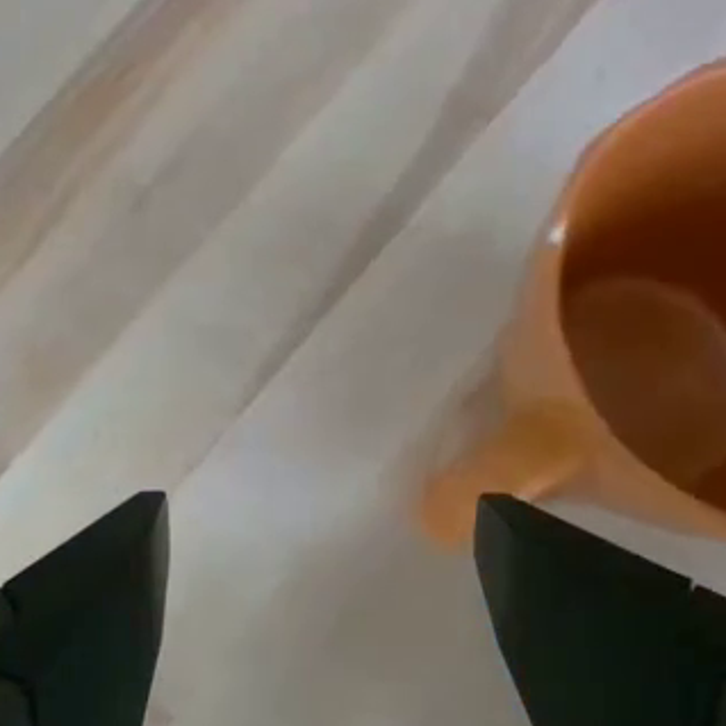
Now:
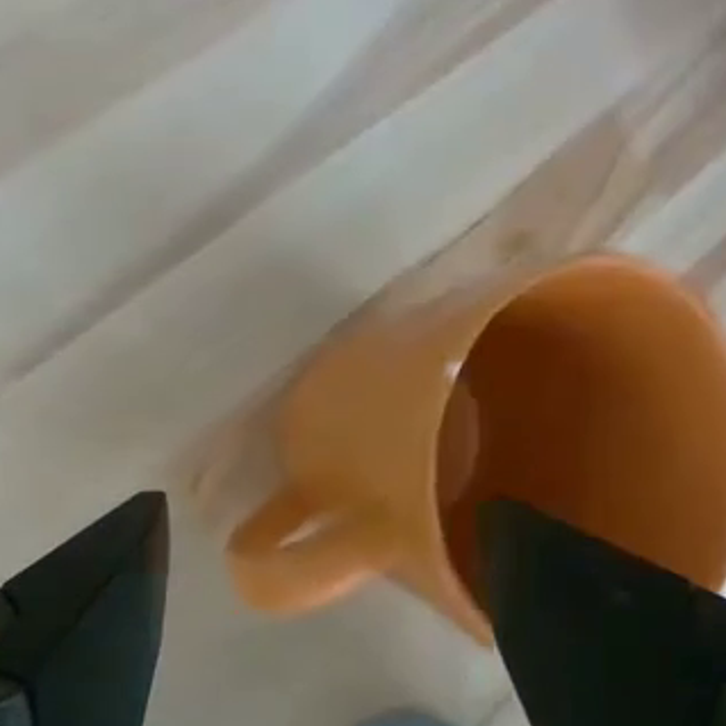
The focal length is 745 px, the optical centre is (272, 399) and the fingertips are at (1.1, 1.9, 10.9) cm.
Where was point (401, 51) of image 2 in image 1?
[532, 9]
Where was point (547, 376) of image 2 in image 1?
out of view
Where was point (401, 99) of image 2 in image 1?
[546, 50]
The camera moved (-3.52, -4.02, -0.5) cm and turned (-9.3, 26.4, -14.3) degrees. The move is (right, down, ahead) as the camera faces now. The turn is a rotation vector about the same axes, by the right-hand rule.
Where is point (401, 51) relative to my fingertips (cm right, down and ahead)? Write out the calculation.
In image 1: (532, 9)
Lens distortion: small
With the camera's turn undone = (532, 9) rotated by (9.3, -26.4, 14.3) degrees = (293, -83)
Parallax in y = -83 - 51 = -134 px
Pixels from centre = -83 - 399 = -482 px
Depth = (focal length · move down - pixels from centre · move ahead) / parallax = (745 · (-4.02) - (-482) · (-0.5)) / (-134) = (-2994.9 - 241) / (-134) = -3235.9 / (-134) = 24.1 cm
Right of the camera = (x - centre x) · depth / focal length = (401 - 272) · 24.1 / 745 = 4.2 cm
Down from the camera = (y - centre y) · depth / focal length = (51 - 399) · 24.1 / 745 = -11.3 cm
Offset = (right, down, depth) - fingertips = (4.2, -11.3, 24.1) - (1.1, 1.9, 10.9) = (3.1, -13.2, 13.2) cm
Would the fingertips close on that exact spot? no
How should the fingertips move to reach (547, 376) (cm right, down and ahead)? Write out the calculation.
In image 1: out of view, so can't triangulate
Estimated depth ≈ 20.6 cm
Right of the camera = (x - centre x) · depth / focal length = (547 - 272) · 20.6 / 745 = 7.6 cm
Down from the camera = (y - centre y) · depth / focal length = (376 - 399) · 20.6 / 745 = -0.6 cm
Offset = (right, down, depth) - fingertips = (7.6, -0.6, 20.6) - (1.1, 1.9, 10.9) = (6.5, -2.5, 9.7) cm
Would the fingertips close on that exact spot? no
